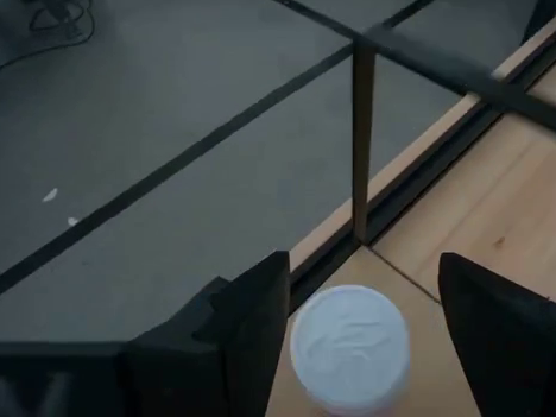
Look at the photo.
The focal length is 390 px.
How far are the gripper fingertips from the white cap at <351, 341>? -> 0.023 metres
